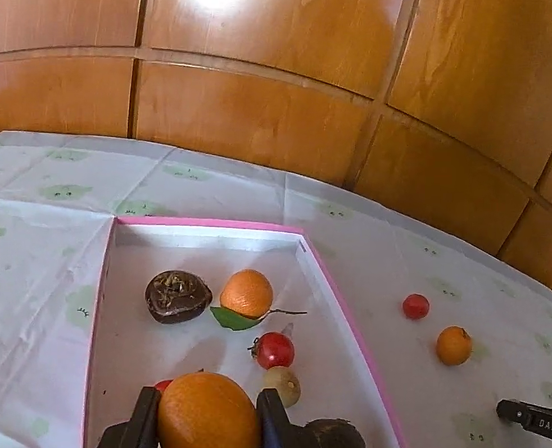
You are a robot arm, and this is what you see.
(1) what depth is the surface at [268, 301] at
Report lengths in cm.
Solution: approx. 25.5 centimeters
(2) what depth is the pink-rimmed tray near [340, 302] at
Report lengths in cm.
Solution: approx. 27.9 centimeters
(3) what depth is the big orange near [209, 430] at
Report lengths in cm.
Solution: approx. 8.4 centimeters
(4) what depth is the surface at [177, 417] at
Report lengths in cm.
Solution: approx. 8.6 centimeters
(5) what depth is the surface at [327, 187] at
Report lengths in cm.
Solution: approx. 57.0 centimeters
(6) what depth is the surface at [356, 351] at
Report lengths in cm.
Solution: approx. 24.6 centimeters
